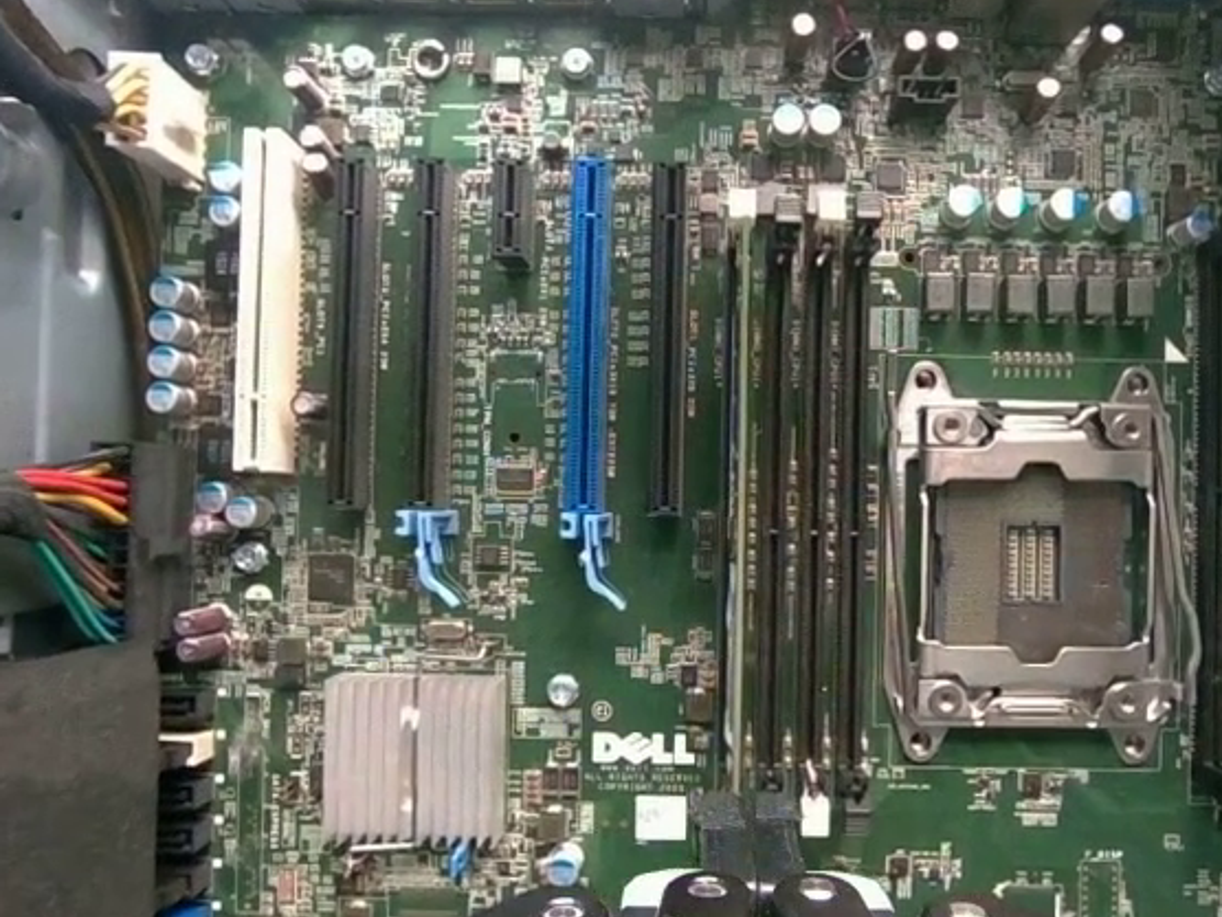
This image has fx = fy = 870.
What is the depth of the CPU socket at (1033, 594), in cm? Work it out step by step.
True span ≈ 8.3 cm
Edges: (1031, 729), (1038, 403)
Apparent span = √((1038 - 1031)² + (729 - 403)²) = 326 px
Distance = focal length · true span / apparent span = 870 · 8.3 / 326 = 22.2 cm
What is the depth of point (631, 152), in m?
0.23
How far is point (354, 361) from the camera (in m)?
0.22
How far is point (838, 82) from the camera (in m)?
0.23
